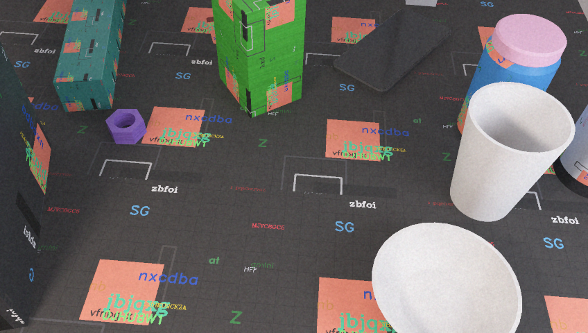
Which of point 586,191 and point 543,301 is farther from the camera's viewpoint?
point 586,191

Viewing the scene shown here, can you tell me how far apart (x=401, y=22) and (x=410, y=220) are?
287 millimetres

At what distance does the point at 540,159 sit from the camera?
383mm

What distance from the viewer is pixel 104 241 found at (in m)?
0.443

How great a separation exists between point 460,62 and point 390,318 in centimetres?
34.7

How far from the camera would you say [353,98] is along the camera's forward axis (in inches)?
22.17

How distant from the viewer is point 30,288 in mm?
408

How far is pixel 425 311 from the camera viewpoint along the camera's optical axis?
1.333 ft

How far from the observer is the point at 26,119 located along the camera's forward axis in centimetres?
45.0

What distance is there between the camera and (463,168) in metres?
0.436

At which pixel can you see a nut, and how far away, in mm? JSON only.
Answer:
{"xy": [125, 120], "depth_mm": 524}

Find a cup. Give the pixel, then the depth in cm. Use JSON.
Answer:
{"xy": [497, 165], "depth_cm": 39.9}

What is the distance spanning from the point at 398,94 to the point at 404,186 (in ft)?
0.417

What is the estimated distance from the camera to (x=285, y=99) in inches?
21.56

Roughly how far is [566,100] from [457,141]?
14.6 centimetres

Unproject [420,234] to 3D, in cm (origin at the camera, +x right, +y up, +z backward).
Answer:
(10.3, -5.6, -42.5)

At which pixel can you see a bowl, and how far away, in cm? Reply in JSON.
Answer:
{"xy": [445, 282], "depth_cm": 42.2}

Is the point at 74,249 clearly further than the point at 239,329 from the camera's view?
Yes

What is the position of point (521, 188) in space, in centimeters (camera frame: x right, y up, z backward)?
(18.3, -1.8, -41.9)

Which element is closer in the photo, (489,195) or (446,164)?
(489,195)
